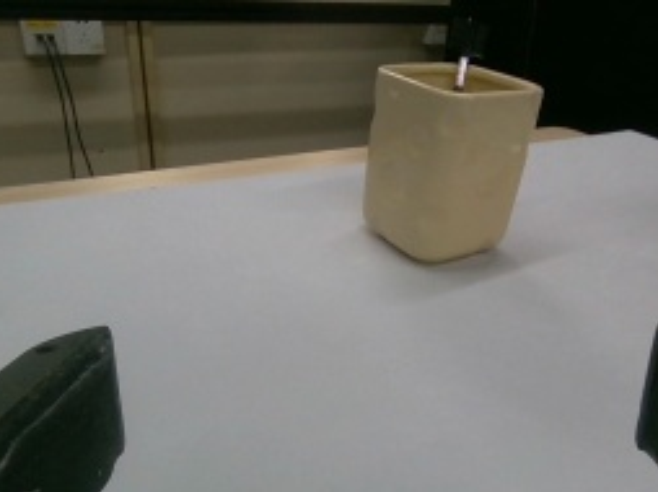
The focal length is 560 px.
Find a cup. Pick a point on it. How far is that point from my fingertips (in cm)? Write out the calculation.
Where the fingertips would meet: at (372, 347), depth ≈ 11.4 cm
Cup: at (449, 161), depth ≈ 32.2 cm
Forward = object depth - fingertip depth = 32.2 - 11.4 = 20.8 cm
Right of the fingertips ≈ 6.2 cm
Down from the fingertips ≈ -9.3 cm
Distance = √(forward² + right² + down²) = √(20.8² + 6.2² + (-9.3)²) = 23.6 cm
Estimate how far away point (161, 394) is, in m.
0.249
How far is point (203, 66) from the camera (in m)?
1.450
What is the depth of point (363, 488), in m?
0.213
